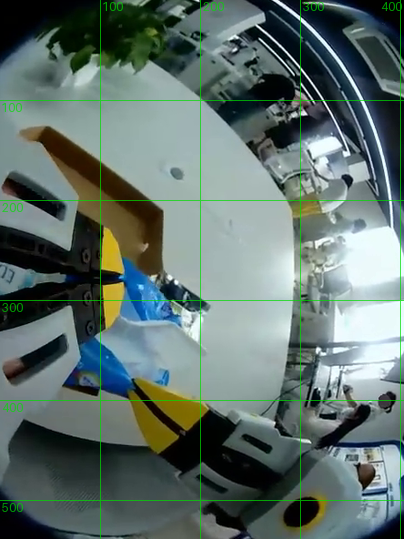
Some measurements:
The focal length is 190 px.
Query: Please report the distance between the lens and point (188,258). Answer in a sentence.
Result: In camera coordinates, point (188,258) has a depth of 42.0 cm.
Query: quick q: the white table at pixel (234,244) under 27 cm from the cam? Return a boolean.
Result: False
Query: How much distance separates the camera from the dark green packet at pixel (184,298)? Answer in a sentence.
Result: The dark green packet at pixel (184,298) is at a depth of 38.7 cm.
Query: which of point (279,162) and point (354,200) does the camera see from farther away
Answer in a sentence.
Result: Of point (279,162) and point (354,200), the more remote from the camera is point (354,200).
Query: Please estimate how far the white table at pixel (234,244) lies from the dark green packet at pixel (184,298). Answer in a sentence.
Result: Going straight from the white table at pixel (234,244) to the dark green packet at pixel (184,298) covers 24.4 cm.
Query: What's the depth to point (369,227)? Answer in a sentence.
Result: The z-distance from the camera to point (369,227) is 353.9 cm.
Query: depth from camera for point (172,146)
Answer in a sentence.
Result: The z-distance from the camera to point (172,146) is 45.5 cm.
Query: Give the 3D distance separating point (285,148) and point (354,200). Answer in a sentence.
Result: In the real scene, point (285,148) and point (354,200) are separated by 374.0 cm, point to point.
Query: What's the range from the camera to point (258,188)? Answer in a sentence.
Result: The distance from the camera to point (258,188) comes out to 77.2 cm.
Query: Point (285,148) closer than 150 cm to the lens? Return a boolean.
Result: False
